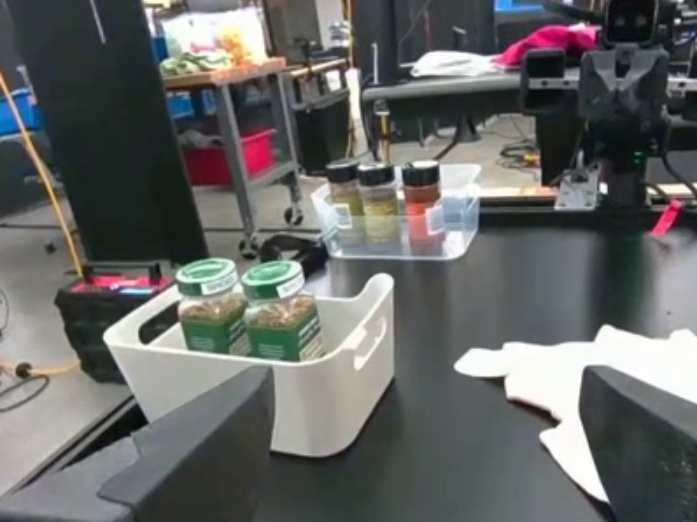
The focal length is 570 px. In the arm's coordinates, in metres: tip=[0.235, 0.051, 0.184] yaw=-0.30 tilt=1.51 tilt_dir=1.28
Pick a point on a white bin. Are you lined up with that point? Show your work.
White bin: at (331, 387)
Spot straight below the gripper: below the image
Offset right in the image: about -0.056 m
Offset up in the image: about 0.214 m
Image right, in the arm's axes = (cos(yaw), sin(yaw)) = (cos(-0.30), sin(-0.30)) = (0.955, -0.296)
Image up, in the arm's axes = (-sin(yaw), cos(yaw)) = (0.296, 0.955)
Move = offset right * image right + offset up * image up = -0.056 * (0.955, -0.296) + 0.214 * (0.296, 0.955) = (0.010, 0.221) m
Target = tip + move = (0.235, 0.051) + (0.010, 0.221) = (0.245, 0.272) m
Distance to move = sqrt(0.010^2 + 0.221^2) = 0.221 m
Lined up (within 0.02 m)? 0.221 >= 0.02, so no
